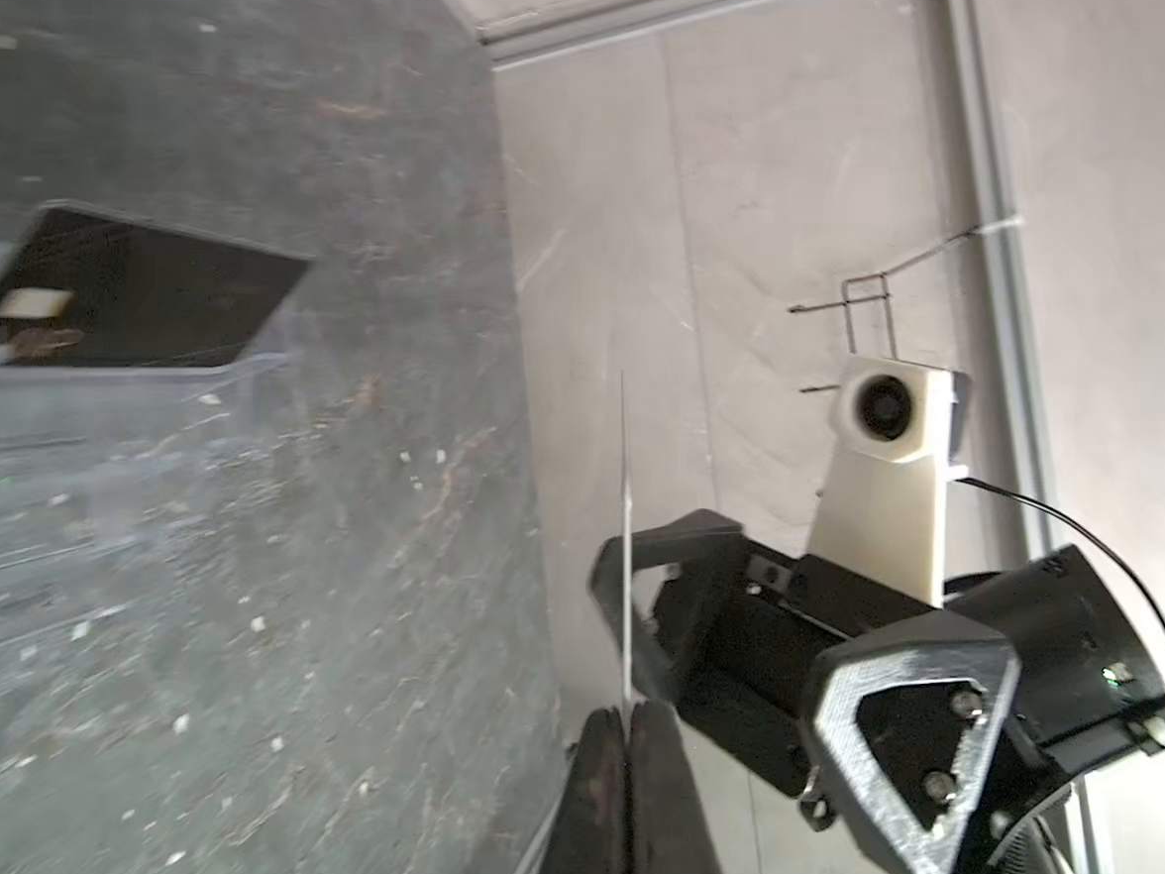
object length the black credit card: 7.4 cm
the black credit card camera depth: 17.4 cm
